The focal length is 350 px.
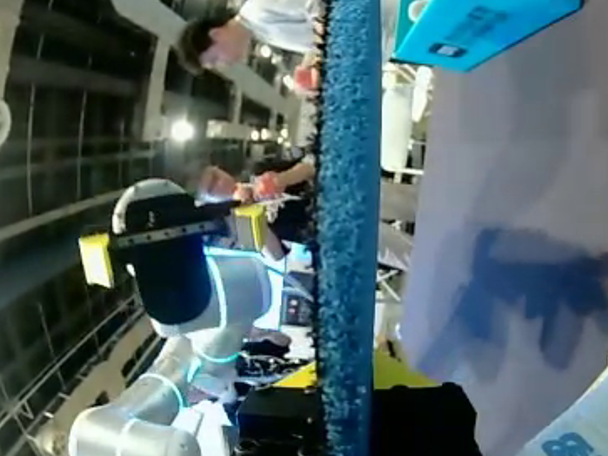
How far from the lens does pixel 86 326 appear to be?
5.03 meters

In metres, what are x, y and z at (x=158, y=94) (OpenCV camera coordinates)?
(-2.709, -2.350, 5.690)

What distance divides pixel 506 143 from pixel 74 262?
19.350ft

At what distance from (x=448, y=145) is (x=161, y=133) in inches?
249.64

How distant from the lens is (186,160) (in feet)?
22.08

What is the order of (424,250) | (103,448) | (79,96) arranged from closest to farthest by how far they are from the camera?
(103,448) → (424,250) → (79,96)

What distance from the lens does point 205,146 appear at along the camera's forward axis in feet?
22.84

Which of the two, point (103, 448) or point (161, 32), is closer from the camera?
point (103, 448)

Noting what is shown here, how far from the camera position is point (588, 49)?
0.22m

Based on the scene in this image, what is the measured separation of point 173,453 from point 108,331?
6.38 metres

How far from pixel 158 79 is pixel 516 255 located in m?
6.55

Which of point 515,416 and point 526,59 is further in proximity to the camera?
point 526,59

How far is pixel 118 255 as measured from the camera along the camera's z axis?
0.26 meters

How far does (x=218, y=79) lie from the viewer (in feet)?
22.80

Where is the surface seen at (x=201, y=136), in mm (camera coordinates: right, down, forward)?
(-2149, -1851, 6919)

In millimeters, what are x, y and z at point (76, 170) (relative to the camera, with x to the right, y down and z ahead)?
(-3524, -837, 4531)

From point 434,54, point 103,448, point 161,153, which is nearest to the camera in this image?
point 103,448

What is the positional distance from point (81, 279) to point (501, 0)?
6115mm

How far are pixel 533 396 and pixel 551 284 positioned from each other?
0.12 meters

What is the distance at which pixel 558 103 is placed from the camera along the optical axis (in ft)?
0.93

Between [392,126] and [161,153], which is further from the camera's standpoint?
[161,153]

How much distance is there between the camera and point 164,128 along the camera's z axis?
608.8 cm

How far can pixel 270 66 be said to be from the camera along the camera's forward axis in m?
7.22
